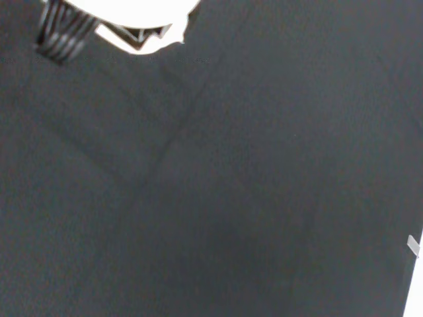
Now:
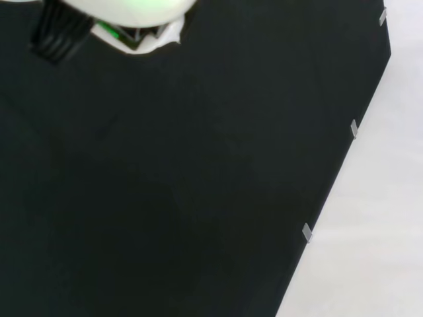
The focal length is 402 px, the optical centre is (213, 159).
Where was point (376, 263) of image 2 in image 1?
out of view
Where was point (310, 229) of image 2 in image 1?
[417, 242]
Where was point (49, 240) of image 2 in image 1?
[119, 278]
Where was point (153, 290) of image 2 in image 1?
out of view
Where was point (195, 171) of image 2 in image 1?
[264, 189]
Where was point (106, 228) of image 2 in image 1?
[178, 260]
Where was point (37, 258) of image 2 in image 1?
[109, 299]
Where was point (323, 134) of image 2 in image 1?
[406, 132]
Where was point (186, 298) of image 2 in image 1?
out of view
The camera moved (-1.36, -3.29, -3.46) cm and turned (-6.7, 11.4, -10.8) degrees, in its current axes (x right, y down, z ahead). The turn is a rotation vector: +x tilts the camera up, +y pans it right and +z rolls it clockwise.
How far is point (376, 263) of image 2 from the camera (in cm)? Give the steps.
Same point in image 1: out of view, so can't triangulate
Depth ~ 70.8 cm
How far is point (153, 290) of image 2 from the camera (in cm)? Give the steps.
Same point in image 1: out of view, so can't triangulate
Depth ~ 46.7 cm
